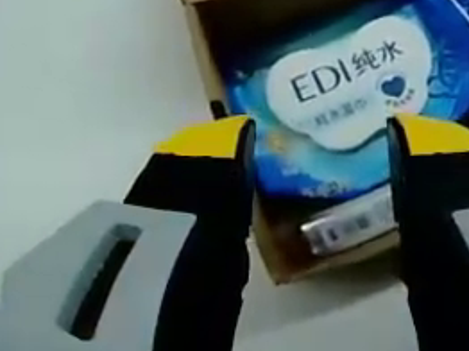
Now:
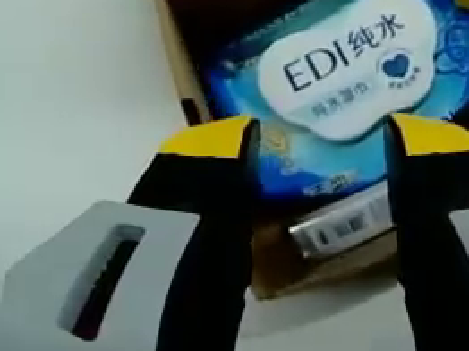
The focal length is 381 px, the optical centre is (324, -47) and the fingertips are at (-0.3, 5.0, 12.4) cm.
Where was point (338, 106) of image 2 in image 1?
[338, 118]
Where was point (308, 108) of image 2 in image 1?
[311, 118]
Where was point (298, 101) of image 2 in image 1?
[302, 111]
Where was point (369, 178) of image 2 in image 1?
[366, 184]
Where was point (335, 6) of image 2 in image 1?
[343, 27]
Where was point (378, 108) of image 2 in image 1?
[375, 122]
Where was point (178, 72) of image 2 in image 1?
[207, 77]
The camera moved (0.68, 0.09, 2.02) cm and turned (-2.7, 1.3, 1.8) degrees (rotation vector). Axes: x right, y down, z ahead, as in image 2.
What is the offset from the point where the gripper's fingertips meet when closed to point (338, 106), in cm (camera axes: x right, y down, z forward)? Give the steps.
In image 1: (338, 118)
Lens distortion: too large to triangulate
Estimated depth ≈ 19.4 cm
Right of the camera ≈ 0.7 cm
Down from the camera ≈ 8.3 cm
Offset = (right, down, depth) - fingertips = (0.7, 8.3, 19.4) - (-0.3, 5.0, 12.4) = (1.0, 3.3, 7.0) cm
Would closing now pinch that exact spot? no
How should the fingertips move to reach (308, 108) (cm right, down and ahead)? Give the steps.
In image 1: (311, 118)
Lens distortion: too large to triangulate
Estimated depth ≈ 19.4 cm
Right of the camera ≈ -0.9 cm
Down from the camera ≈ 8.4 cm
Offset = (right, down, depth) - fingertips = (-0.9, 8.4, 19.4) - (-0.3, 5.0, 12.4) = (-0.6, 3.4, 7.0) cm
Would closing now pinch that exact spot? no
